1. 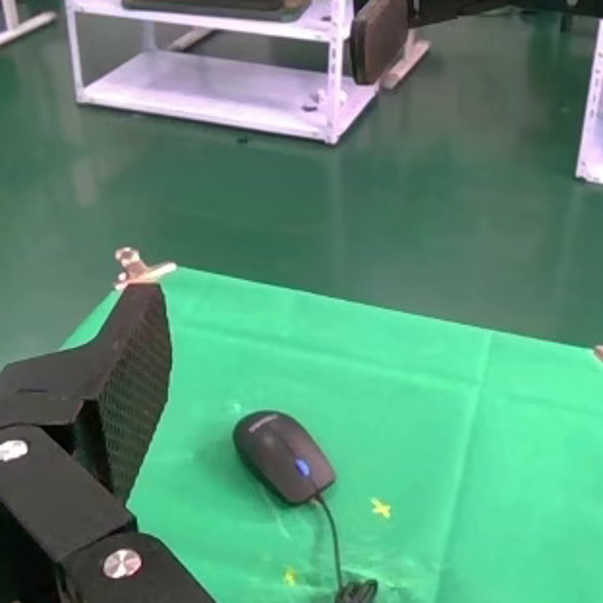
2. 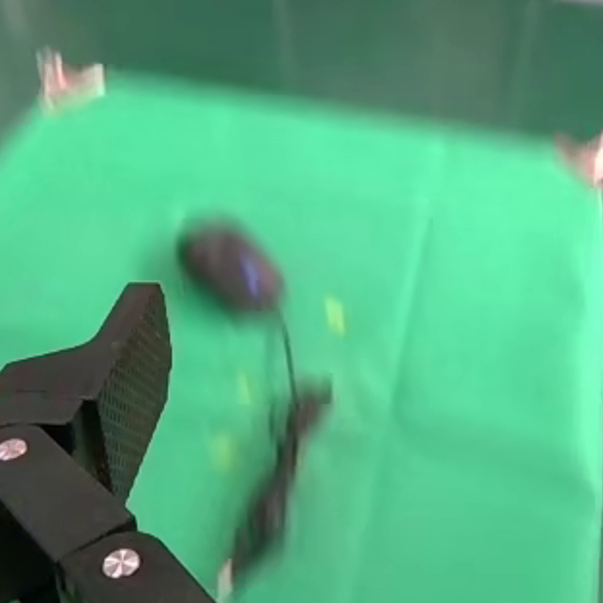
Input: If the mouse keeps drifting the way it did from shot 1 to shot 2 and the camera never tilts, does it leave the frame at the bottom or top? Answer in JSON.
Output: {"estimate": "top"}
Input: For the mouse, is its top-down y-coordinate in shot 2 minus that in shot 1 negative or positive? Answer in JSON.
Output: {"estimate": "negative"}
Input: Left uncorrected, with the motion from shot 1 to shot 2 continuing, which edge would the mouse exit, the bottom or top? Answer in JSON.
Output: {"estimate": "top"}
